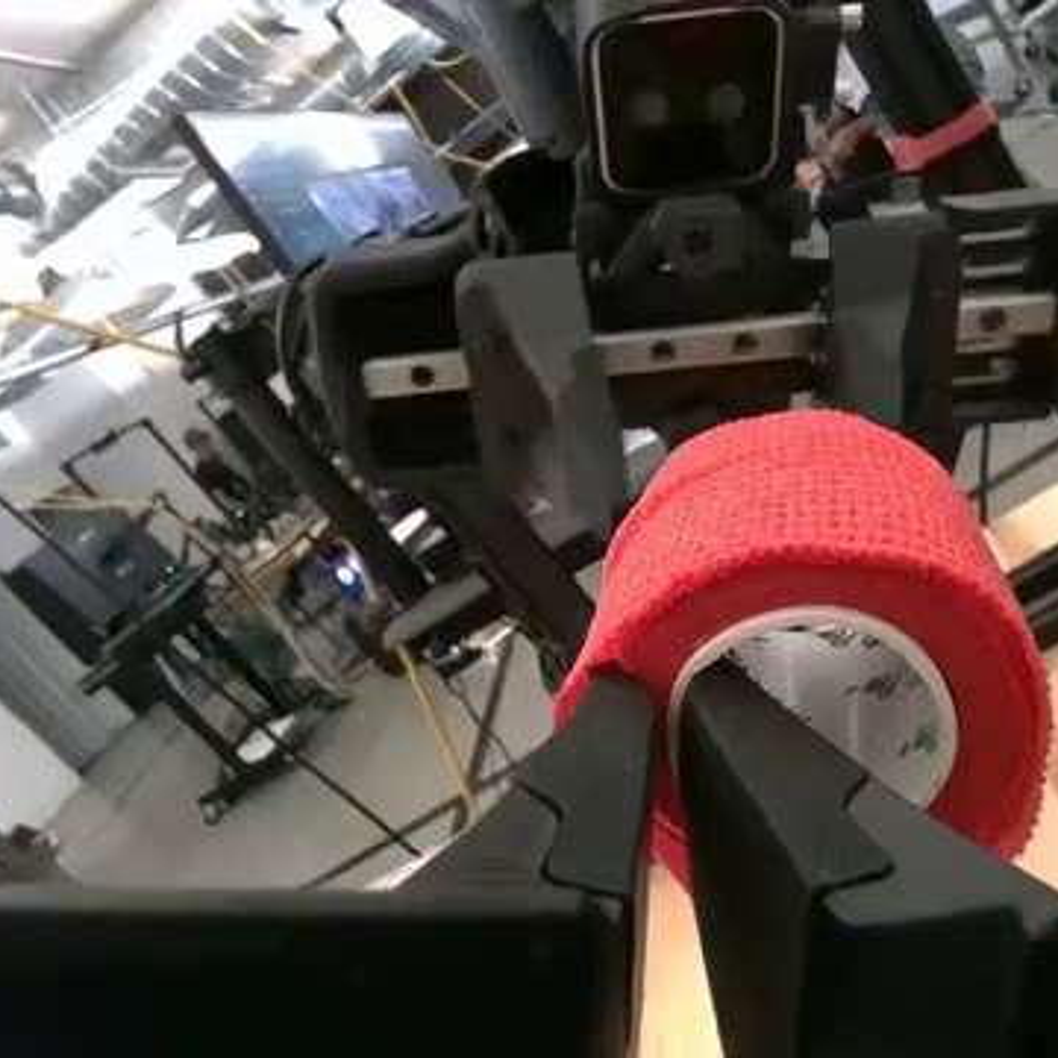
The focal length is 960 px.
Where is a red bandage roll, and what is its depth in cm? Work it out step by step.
Location: (800, 559)
Edge pixels: (578, 662), (1023, 622)
Apparent span = sqrt((1023 - 578)^2 + (662 - 622)^2) = 447 px
Real span ≈ 4.6 cm
Depth = focal length * real span / apparent span = 960 * 4.6 / 447 = 9.9 cm
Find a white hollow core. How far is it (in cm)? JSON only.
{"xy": [827, 656], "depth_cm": 10.2}
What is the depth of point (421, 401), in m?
0.239
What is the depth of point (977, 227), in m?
0.226
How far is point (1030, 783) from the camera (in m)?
0.103
